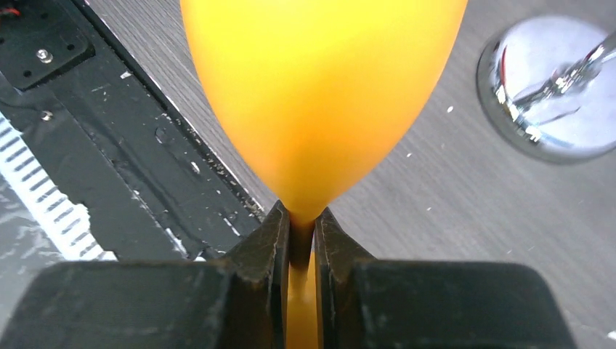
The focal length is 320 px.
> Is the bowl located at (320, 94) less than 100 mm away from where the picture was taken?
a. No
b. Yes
b
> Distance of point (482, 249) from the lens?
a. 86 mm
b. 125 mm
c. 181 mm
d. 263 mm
d
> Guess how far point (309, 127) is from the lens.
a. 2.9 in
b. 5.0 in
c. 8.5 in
a
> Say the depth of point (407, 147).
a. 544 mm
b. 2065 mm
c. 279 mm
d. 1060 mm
c
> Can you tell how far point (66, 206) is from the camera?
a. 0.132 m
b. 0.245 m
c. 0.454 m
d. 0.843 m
b
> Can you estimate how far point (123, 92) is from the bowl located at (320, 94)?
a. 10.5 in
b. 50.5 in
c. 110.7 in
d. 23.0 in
a
